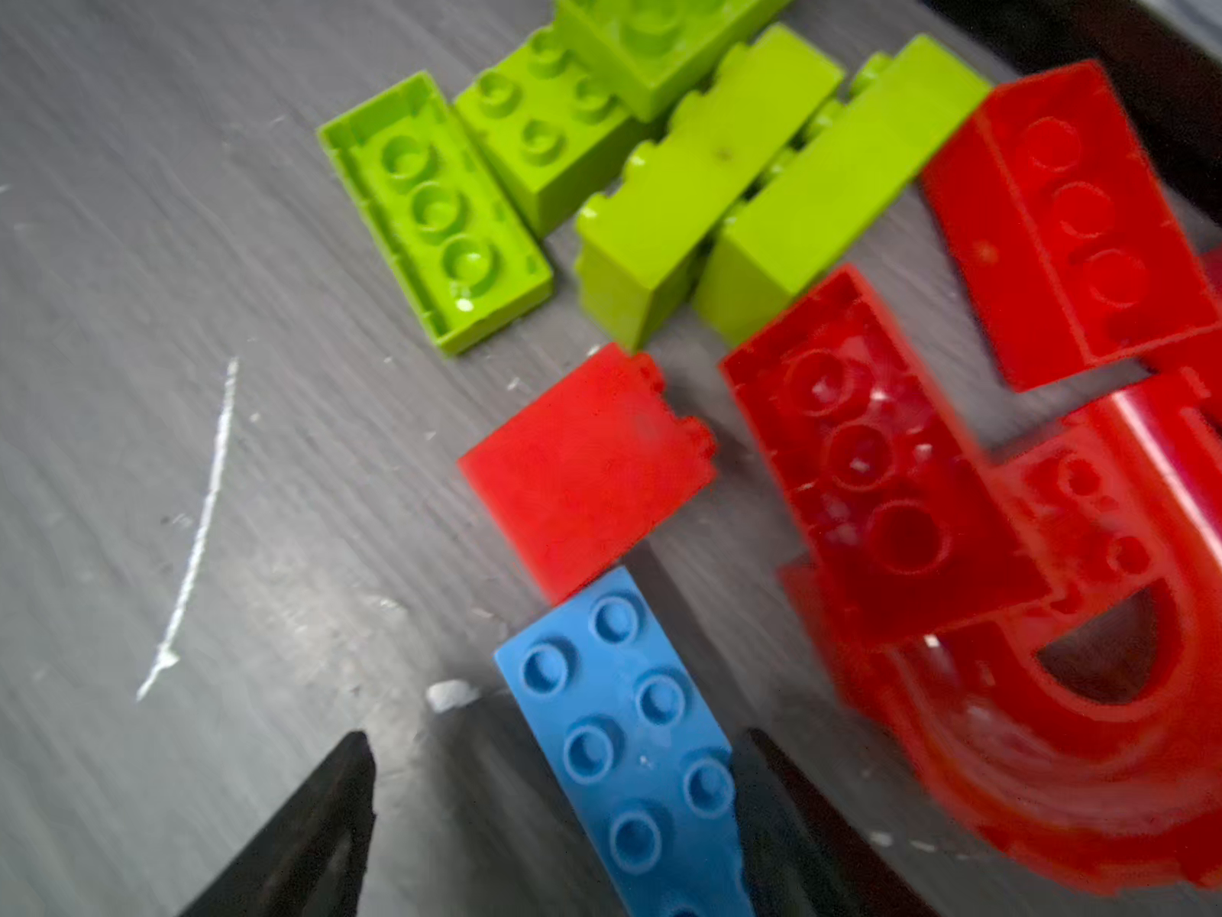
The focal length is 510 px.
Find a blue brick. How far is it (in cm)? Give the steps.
Location: (615, 711)
Edge pixels: (571, 802), (717, 723)
Size in pixels = √((717 - 571)² + (802 - 723)²) = 166 px
Physical size ≈ 3.1 cm
Distance from the camera = focal length · physical size / size in pixels = 510 · 3.1 / 166 = 9.5 cm
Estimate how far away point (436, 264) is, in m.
0.13
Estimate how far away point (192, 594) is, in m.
0.12
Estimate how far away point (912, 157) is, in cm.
10.6
